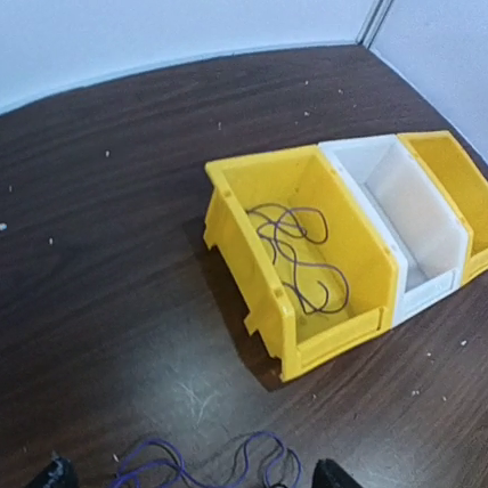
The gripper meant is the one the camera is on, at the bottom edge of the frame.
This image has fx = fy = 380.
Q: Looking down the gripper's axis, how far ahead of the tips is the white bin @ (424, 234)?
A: 29.6 centimeters.
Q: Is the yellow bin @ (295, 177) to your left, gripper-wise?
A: No.
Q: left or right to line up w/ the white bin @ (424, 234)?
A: Right.
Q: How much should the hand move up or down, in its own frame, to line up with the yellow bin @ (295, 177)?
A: Up 3.4 centimeters.
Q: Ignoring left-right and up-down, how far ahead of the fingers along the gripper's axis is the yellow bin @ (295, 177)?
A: 30.4 centimeters.
